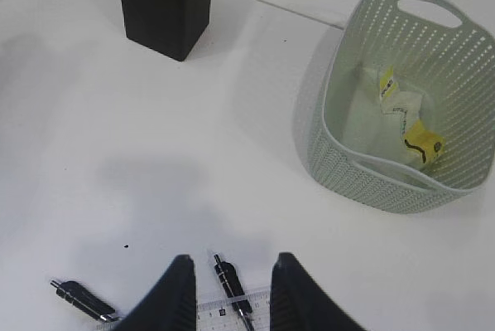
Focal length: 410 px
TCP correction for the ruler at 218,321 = Left 0.3 inches / down 6.8 inches.
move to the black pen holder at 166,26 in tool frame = Left 2.4 inches / up 1.7 inches / forward 13.9 inches.
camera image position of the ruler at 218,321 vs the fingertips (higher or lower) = Lower.
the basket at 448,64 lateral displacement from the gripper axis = Right 9.8 inches.
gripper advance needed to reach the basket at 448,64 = 14.3 inches.
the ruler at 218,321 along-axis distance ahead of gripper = 6.3 inches.
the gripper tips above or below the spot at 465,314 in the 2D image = Above.
